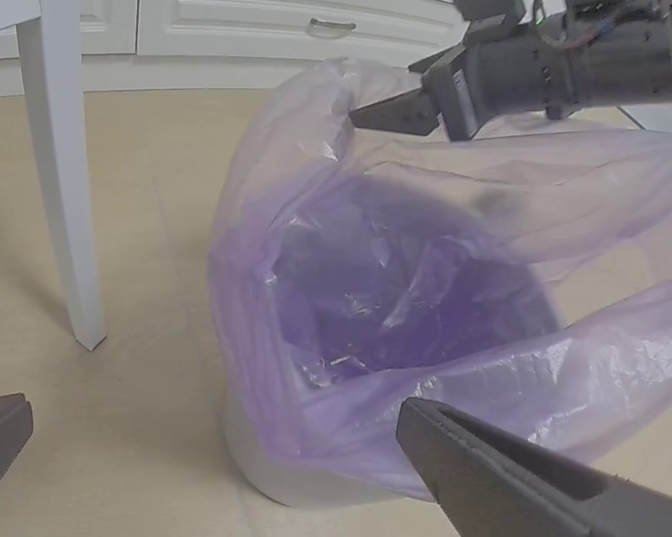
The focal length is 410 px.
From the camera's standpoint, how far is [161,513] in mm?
319

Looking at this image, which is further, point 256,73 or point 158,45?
point 256,73

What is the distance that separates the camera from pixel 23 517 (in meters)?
0.260

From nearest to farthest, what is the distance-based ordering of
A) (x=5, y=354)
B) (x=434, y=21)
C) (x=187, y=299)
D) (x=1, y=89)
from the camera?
(x=5, y=354) < (x=187, y=299) < (x=1, y=89) < (x=434, y=21)

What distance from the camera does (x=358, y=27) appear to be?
0.792 meters

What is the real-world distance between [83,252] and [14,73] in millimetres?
565

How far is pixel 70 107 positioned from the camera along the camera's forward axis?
176 millimetres

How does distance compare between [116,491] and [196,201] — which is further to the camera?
[196,201]

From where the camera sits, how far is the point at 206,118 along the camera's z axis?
691 mm

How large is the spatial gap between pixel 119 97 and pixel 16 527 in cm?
70.6

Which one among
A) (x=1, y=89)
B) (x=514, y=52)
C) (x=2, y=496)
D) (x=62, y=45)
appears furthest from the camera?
(x=1, y=89)

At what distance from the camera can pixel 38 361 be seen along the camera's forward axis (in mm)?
342

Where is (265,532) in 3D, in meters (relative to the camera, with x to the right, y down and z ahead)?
(-0.051, 0.248, 0.349)

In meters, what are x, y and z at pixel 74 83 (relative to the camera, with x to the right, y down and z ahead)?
(-0.134, -0.098, 0.169)

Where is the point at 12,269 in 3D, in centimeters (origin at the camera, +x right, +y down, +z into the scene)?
(-37.6, 1.3, 38.0)

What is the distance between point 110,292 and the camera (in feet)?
1.390

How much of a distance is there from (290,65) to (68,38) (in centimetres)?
73.8

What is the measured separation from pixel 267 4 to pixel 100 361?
67.2 cm

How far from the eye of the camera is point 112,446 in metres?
0.333

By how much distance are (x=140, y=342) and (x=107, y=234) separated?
0.165m

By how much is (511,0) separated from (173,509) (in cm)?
46.8

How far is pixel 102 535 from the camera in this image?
0.286 metres

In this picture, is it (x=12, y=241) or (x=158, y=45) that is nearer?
(x=12, y=241)
